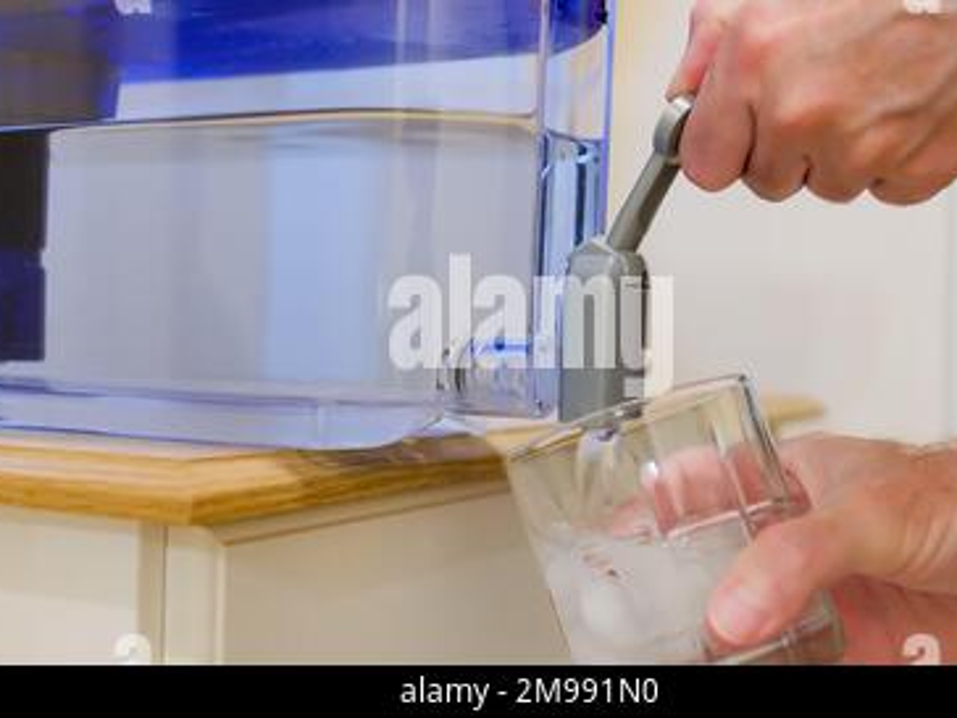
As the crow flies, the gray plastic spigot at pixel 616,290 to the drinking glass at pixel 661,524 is 9 cm.
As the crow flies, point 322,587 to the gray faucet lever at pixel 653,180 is 17 cm.
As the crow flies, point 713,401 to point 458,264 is 10 cm.
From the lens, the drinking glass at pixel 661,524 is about 54 cm away.
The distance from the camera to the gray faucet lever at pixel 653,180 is 59 cm.
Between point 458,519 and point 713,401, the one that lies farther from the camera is point 458,519.
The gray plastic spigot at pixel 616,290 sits 59 cm from the camera.
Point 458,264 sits 60 cm from the camera.
